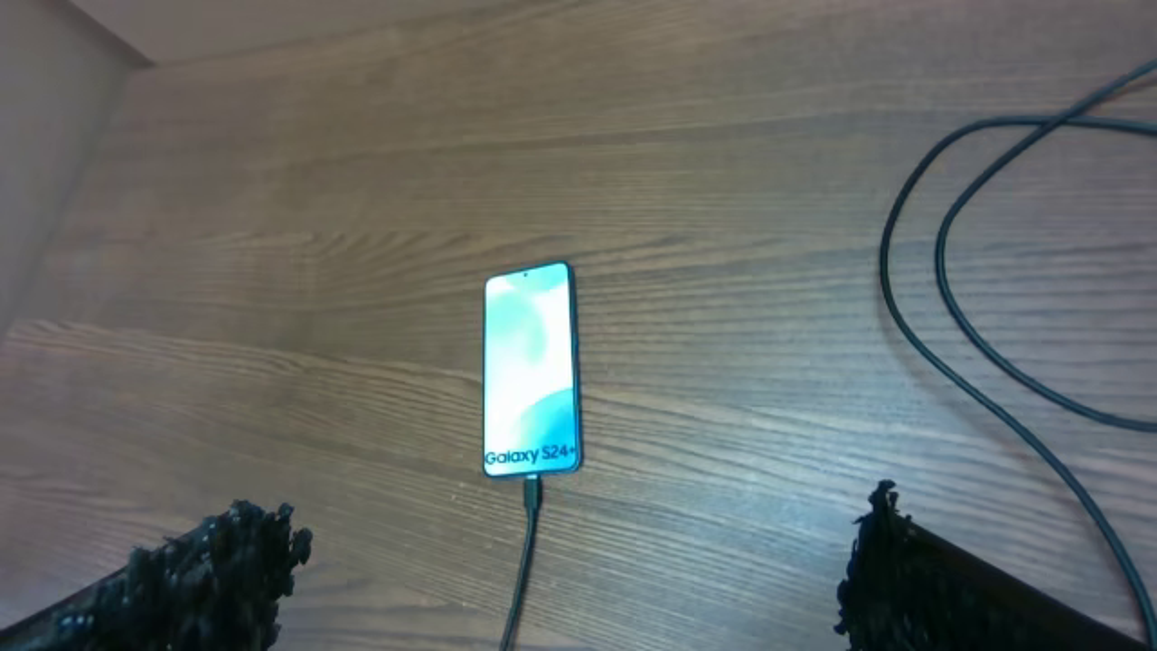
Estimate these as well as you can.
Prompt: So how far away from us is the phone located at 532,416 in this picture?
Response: around 422 millimeters

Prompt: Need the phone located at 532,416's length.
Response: around 155 millimeters

